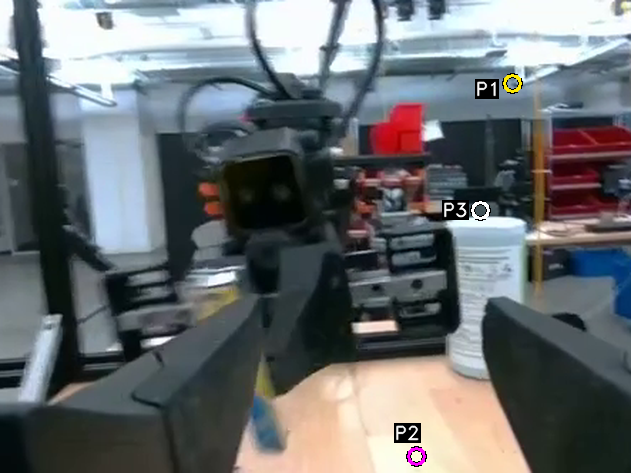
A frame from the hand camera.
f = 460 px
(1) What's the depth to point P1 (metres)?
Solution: 5.02
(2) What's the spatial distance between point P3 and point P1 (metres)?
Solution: 3.52
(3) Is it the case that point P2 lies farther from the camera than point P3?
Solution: no
